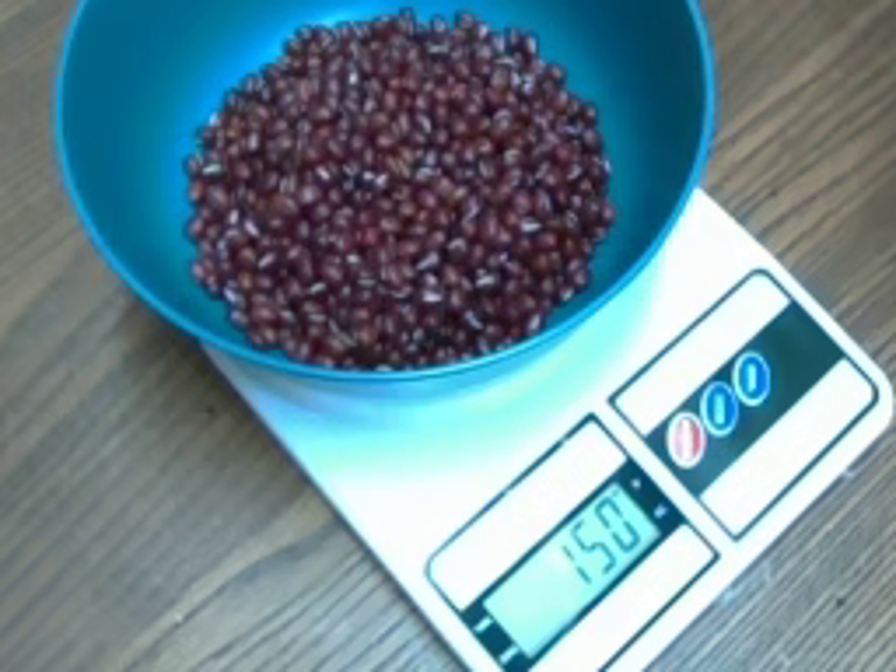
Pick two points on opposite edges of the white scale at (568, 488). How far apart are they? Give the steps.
Real size ≈ 15.2 cm
Edge pixels: (379, 560), (753, 239)
Size in the image = √((753 - 379)² + (560 - 239)²) = 493 px
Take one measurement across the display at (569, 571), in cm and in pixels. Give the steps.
Real size ≈ 5.0 cm
Edge pixels: (505, 631), (636, 509)
Size in the image = √((636 - 505)² + (631 - 509)²) = 179 px
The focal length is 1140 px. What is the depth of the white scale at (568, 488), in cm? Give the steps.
Distance = focal length · real size / size in the image = 1140 · 15.2 / 493 = 35.1 cm
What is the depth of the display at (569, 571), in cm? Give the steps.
Distance = focal length · real size / size in the image = 1140 · 5.0 / 179 = 31.8 cm
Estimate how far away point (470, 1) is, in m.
0.368
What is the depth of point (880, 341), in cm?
37.3
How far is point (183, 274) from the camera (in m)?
0.317
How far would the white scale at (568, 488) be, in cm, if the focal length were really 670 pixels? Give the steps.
Distance = focal length · real size / size in the image = 670 · 15.2 / 493 = 20.7 cm
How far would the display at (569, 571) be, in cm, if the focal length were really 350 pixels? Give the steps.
Distance = focal length · real size / size in the image = 350 · 5.0 / 179 = 9.8 cm
